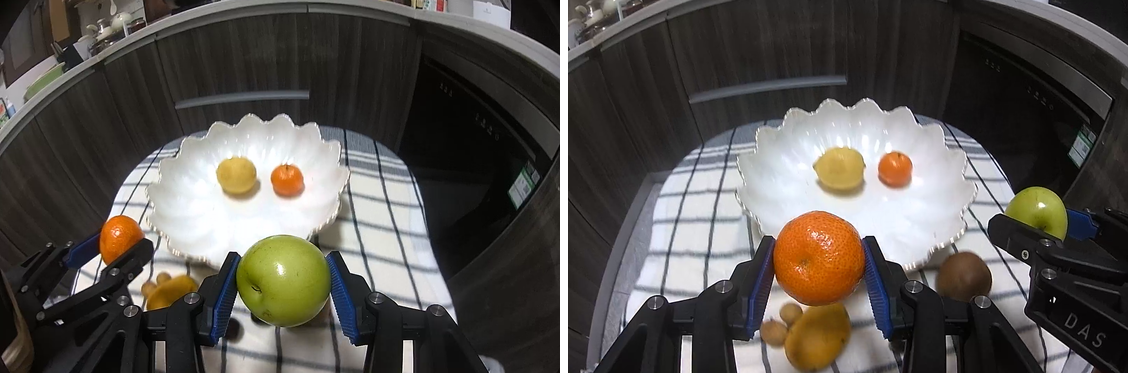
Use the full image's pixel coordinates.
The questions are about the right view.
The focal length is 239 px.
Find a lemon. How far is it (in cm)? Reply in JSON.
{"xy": [839, 168], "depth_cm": 28.4}
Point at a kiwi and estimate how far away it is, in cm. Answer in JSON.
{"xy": [963, 277], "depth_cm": 18.1}
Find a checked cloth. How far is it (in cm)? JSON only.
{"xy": [697, 228], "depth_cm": 28.6}
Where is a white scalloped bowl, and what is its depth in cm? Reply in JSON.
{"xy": [782, 185], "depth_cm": 31.8}
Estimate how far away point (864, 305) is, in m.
0.214
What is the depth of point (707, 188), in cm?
33.9
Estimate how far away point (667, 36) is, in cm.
57.4
